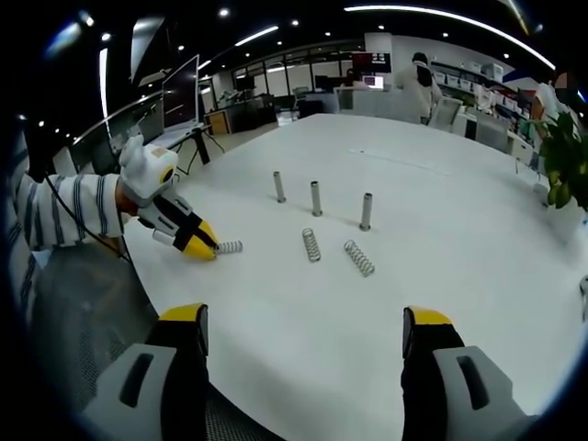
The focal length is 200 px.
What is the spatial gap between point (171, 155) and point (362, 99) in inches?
48.94

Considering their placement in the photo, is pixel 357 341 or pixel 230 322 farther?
pixel 230 322

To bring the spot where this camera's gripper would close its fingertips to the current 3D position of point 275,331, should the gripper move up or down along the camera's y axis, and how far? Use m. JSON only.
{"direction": "down", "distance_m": 0.050}

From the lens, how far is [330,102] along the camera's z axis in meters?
3.834

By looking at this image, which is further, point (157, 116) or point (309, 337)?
point (157, 116)

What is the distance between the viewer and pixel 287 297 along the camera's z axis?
212 mm

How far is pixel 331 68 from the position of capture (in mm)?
3927

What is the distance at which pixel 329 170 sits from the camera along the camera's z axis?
1.440 feet

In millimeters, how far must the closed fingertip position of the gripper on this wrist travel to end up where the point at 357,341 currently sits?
82

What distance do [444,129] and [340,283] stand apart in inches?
83.80

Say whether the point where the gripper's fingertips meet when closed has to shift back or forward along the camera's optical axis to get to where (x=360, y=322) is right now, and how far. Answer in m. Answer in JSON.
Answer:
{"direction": "forward", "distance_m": 0.051}

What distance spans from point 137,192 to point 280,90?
5.961m

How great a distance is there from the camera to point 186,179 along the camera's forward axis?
1.792 feet

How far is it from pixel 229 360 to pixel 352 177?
1.280 feet

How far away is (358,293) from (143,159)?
29.4cm

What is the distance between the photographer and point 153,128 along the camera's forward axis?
4017 millimetres

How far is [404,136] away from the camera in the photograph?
62.5 centimetres

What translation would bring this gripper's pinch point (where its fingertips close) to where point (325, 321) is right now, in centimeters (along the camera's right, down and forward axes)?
(2.1, 3.8, 5.9)

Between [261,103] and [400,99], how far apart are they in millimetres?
4631

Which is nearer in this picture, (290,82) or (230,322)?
(230,322)

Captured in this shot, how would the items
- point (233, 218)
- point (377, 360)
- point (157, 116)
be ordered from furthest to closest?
point (157, 116) > point (233, 218) > point (377, 360)

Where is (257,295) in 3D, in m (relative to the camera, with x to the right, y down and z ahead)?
(-0.053, 0.084, 0.217)

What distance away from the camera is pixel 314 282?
223 millimetres

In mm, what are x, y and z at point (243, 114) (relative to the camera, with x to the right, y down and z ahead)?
(-1522, -2859, 4285)

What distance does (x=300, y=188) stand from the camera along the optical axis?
1.275ft

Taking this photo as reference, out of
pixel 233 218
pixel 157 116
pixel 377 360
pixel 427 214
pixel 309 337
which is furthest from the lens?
pixel 157 116

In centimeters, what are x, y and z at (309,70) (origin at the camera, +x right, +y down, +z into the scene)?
(20.1, -430.0, 415.2)
